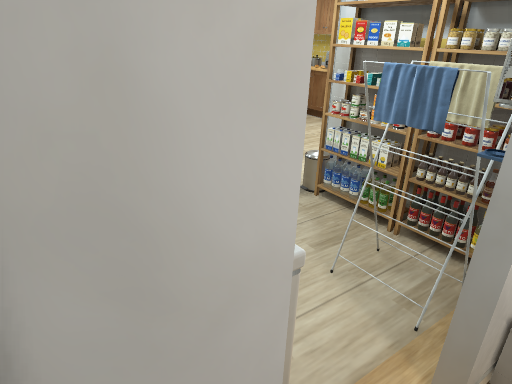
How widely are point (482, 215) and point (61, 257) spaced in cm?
283.8

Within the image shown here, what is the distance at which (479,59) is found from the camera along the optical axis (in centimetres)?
234.2

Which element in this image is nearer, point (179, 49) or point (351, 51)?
point (179, 49)

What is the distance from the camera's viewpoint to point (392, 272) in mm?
2343

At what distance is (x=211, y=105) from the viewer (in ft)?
1.124

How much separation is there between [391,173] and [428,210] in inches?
14.77

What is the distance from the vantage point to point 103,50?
27.3 cm

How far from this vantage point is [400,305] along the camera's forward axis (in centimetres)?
205.0

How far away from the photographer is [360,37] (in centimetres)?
271.8

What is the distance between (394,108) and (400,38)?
1031 mm

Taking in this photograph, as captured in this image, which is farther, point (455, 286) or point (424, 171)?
point (424, 171)

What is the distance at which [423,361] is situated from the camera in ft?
5.551

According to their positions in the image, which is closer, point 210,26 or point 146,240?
point 210,26

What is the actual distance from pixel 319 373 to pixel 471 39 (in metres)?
2.048

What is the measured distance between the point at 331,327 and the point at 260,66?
1.773 meters

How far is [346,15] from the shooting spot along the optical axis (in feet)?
10.202

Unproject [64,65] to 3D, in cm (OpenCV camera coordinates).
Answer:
(-14.0, -9.3, 26.2)

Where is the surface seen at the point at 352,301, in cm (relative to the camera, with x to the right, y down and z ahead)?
(55.8, 63.3, 206.7)

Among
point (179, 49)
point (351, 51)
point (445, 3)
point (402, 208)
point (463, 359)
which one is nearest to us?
point (179, 49)

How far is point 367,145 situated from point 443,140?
60.9 centimetres

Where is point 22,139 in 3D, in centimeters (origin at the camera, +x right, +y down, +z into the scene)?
(-17.1, -3.8, 26.2)

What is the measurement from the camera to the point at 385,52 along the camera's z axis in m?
2.879

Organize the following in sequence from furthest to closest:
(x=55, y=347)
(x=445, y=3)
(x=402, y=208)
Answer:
(x=402, y=208) > (x=445, y=3) > (x=55, y=347)
